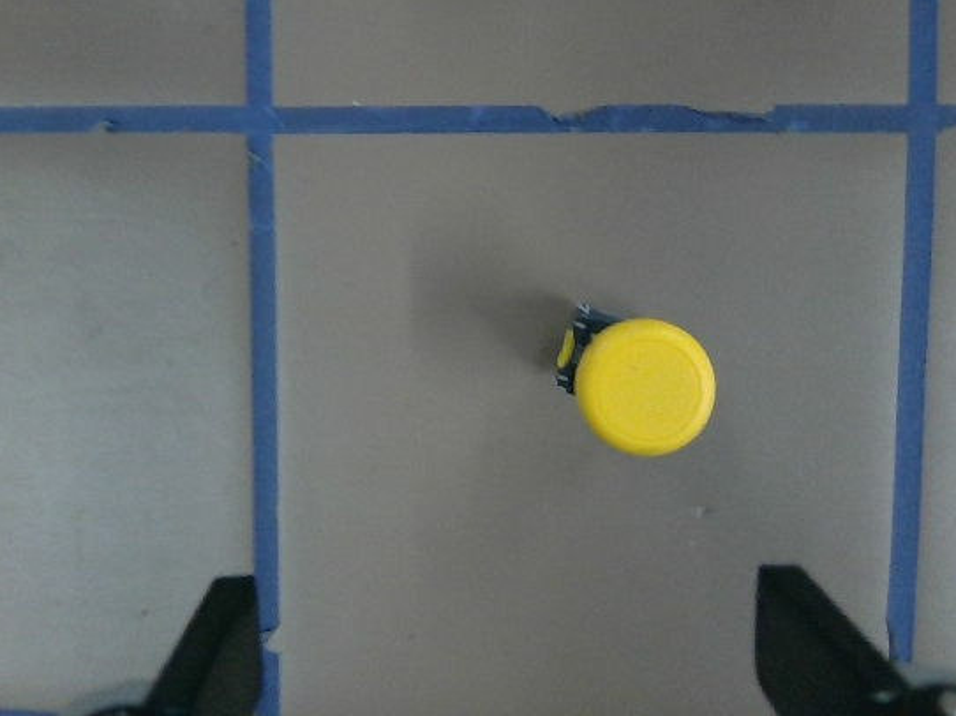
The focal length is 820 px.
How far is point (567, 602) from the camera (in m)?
0.312
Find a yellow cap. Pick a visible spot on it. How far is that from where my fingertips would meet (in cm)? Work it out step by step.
Where the fingertips would meet: at (501, 588), depth ≈ 16.0 cm
Yellow cap: at (646, 376), depth ≈ 22.7 cm
Ahead = object depth - fingertip depth = 22.7 - 16.0 = 6.7 cm
Right of the fingertips ≈ 4.5 cm
Down from the fingertips ≈ -3.4 cm
Total distance = sqrt(ahead^2 + right^2 + down^2) = sqrt(6.7^2 + 4.5^2 + (-3.4)^2) = 8.8 cm
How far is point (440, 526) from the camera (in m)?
0.312
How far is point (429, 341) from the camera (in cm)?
30.7
